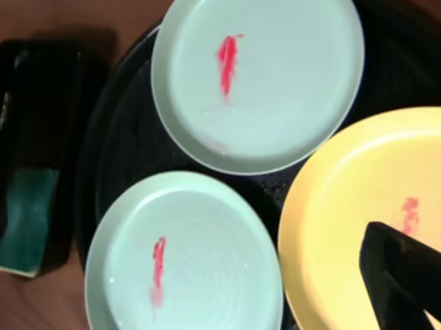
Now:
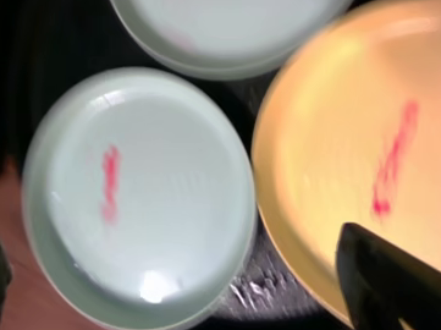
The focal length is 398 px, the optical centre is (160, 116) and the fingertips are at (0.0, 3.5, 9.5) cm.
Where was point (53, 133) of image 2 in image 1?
[111, 227]
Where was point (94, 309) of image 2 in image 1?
out of view
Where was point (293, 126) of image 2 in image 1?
[313, 215]
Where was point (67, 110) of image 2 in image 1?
[124, 207]
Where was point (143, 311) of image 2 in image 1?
out of view
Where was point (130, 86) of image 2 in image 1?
[174, 185]
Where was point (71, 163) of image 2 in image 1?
[126, 252]
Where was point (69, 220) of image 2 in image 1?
[121, 303]
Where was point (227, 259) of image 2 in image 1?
out of view
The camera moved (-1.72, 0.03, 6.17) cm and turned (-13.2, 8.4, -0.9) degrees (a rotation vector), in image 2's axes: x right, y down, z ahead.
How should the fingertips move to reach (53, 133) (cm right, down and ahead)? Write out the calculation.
In image 1: (111, 227)
Lens distortion: small
With the camera's turn undone = (111, 227) rotated by (13.2, -8.4, 0.9) degrees = (52, 133)
Parallax in x = 52 - 53 = -1 px, too small to triangulate
Depth ~ 31.0 cm
Right of the camera = (x - centre x) * depth / focal length = (53 - 160) * 31.0 / 398 = -8.3 cm
Down from the camera = (y - centre y) * depth / focal length = (133 - 116) * 31.0 / 398 = 1.3 cm
Offset = (right, down, depth) - fingertips = (-8.3, 1.3, 31.0) - (0.0, 3.5, 9.5) = (-8.3, -2.2, 21.5) cm
Between the fingers? no
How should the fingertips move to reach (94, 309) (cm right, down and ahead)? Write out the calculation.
In image 1: out of view, so can't triangulate
Depth ~ 29.2 cm
Right of the camera = (x - centre x) * depth / focal length = (94 - 160) * 29.2 / 398 = -4.8 cm
Down from the camera = (y - centre y) * depth / focal length = (309 - 116) * 29.2 / 398 = 14.2 cm
Offset = (right, down, depth) - fingertips = (-4.8, 14.2, 29.2) - (0.0, 3.5, 9.5) = (-4.8, 10.7, 19.7) cm
Between the fingers? no
